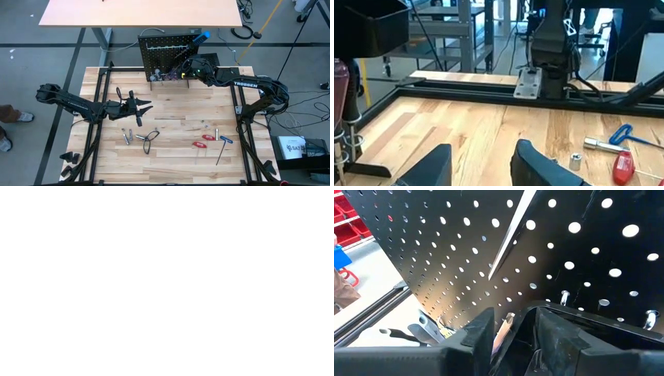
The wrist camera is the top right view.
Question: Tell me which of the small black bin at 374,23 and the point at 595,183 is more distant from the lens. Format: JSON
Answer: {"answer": "point at 595,183"}

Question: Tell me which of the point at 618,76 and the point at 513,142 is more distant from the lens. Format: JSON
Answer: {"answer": "point at 618,76"}

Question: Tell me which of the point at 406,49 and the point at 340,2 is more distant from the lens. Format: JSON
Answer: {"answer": "point at 406,49"}

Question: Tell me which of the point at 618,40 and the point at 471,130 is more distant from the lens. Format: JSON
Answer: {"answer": "point at 618,40"}

